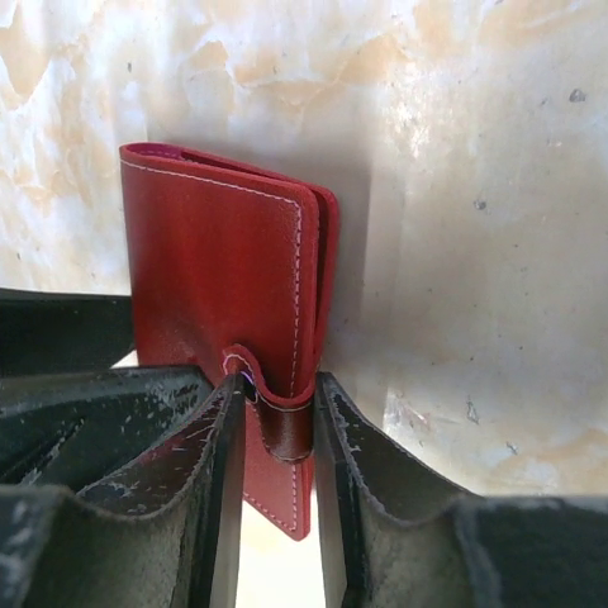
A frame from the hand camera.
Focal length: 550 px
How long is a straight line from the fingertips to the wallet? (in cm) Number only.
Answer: 4.4
